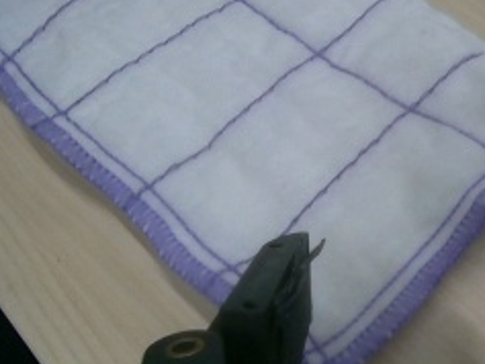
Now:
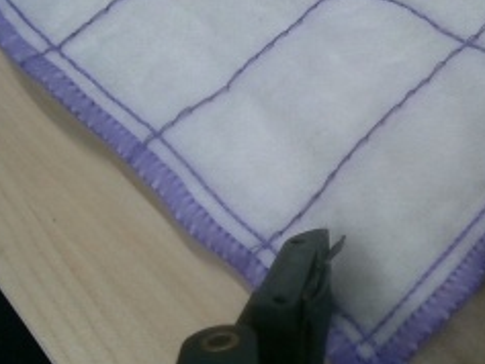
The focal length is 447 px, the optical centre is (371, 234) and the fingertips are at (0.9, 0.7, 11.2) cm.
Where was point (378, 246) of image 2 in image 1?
[335, 276]
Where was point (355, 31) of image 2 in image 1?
[317, 99]
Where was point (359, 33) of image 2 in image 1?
[320, 100]
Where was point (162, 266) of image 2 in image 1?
[151, 299]
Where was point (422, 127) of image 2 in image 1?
[371, 181]
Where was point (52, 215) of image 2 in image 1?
[56, 256]
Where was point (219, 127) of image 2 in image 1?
[202, 180]
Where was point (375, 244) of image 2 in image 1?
[332, 274]
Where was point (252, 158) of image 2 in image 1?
[228, 206]
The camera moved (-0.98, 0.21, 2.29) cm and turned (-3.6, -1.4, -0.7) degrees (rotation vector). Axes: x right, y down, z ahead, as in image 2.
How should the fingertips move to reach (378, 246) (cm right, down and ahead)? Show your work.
Match in image 1: (335, 276)
Lens distortion: small
Without the rotation = (335, 276) rotated by (3.6, 1.4, 0.7) degrees = (346, 247)
Disparity in x = 346 - 378 = -32 px
Pixels from centre = 346 - 371 = -25 px
Depth = (focal length * move right - pixels from centre * move ahead) / disparity = (447 * (-0.98) - (-25) * 2.29) / (-32) = (-438.06 - (-57.25)) / (-32) = -380.81 / (-32) = 11.9 cm
Right of the camera = (x - centre x) * depth / focal length = (378 - 371) * 11.9 / 447 = 0.2 cm
Down from the camera = (y - centre y) * depth / focal length = (246 - 234) * 11.9 / 447 = 0.3 cm
Offset = (right, down, depth) - fingertips = (0.2, 0.3, 11.9) - (0.9, 0.7, 11.2) = (-0.7, -0.4, 0.7) cm
Is that point where the fingertips would close? maybe
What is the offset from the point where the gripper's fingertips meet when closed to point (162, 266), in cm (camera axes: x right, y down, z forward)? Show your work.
Match in image 1: (151, 299)
Lens distortion: small
Without the rotation = (151, 299) rotated by (3.6, 1.4, 0.7) degrees = (165, 267)
Disparity in x = 165 - 162 = 3 px, too small to triangulate
Depth by eye ~ 11.9 cm
Right of the camera = (x - centre x) * depth / focal length = (162 - 371) * 11.9 / 447 = -5.6 cm
Down from the camera = (y - centre y) * depth / focal length = (266 - 234) * 11.9 / 447 = 0.9 cm
Offset = (right, down, depth) - fingertips = (-5.6, 0.9, 11.9) - (0.9, 0.7, 11.2) = (-6.5, 0.2, 0.7) cm
Is that point where the fingertips would close? no
